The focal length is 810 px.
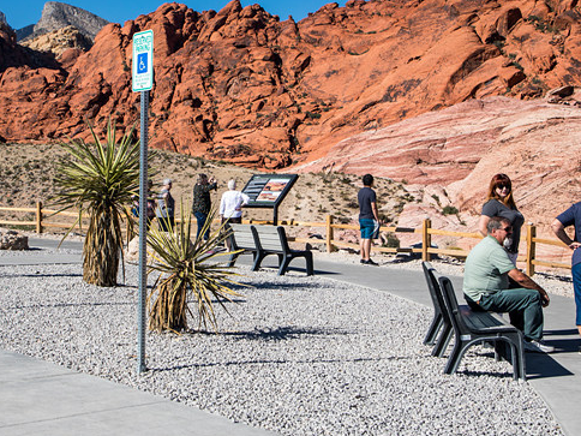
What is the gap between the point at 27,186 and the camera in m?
48.8

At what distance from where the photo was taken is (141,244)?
7.21m

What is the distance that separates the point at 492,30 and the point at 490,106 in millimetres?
17661

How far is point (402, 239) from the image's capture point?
2493 cm

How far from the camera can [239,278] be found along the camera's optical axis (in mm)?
14729

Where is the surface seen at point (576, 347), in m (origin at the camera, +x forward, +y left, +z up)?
(9.24, -3.12, -1.41)

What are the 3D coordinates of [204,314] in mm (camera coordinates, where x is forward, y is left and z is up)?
(9679, 1026, -1141)

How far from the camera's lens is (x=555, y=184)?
23.1m

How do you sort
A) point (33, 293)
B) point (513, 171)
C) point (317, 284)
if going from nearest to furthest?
1. point (33, 293)
2. point (317, 284)
3. point (513, 171)

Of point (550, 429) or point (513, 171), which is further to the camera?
point (513, 171)

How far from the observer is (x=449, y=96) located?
5791 centimetres

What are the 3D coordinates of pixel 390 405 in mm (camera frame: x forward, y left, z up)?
(6412, -764, -1437)

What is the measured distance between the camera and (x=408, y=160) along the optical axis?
42434 millimetres

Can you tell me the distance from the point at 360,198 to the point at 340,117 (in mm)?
51456

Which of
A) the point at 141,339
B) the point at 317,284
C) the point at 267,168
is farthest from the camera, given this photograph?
the point at 267,168

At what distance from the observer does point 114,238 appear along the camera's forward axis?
513 inches

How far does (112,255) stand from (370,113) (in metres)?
52.7

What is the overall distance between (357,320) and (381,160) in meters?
33.5

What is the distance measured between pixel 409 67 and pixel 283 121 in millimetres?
14887

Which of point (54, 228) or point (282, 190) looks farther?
point (54, 228)

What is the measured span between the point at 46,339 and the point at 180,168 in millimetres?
43874

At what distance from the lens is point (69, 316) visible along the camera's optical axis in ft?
33.6
